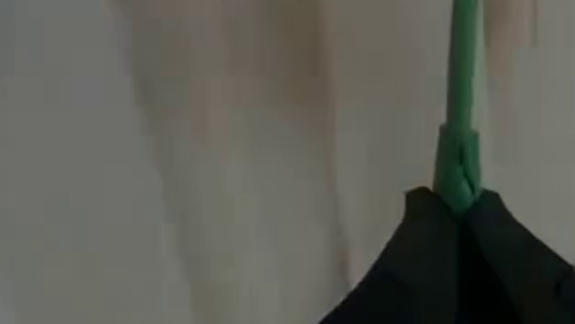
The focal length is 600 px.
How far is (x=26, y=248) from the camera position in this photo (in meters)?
0.17

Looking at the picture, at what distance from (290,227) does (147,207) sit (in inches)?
1.49

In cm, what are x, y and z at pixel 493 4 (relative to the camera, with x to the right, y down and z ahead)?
(5.2, -4.0, 14.2)

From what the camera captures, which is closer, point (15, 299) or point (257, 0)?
point (257, 0)

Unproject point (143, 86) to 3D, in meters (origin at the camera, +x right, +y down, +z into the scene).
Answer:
(-0.035, -0.019, 0.155)

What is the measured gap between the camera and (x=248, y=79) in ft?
0.50

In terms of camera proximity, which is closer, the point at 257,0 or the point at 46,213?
the point at 257,0

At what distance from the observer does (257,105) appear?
15.6 centimetres

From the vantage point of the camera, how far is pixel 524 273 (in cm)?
7.0

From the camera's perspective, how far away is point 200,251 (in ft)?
0.57

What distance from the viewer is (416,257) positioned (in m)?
0.08

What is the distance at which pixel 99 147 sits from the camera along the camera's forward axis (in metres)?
0.16

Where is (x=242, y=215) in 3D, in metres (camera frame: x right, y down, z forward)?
(-0.011, 0.014, 0.168)

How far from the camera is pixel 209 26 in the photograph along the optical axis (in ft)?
0.49

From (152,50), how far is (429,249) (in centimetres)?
9.8

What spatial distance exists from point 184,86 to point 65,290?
6.7cm

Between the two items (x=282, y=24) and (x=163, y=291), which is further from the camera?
(x=163, y=291)

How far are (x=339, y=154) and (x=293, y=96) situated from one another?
20mm

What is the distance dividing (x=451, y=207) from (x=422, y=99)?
2.52 inches

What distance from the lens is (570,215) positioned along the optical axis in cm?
16.3

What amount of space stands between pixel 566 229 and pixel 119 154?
125 mm
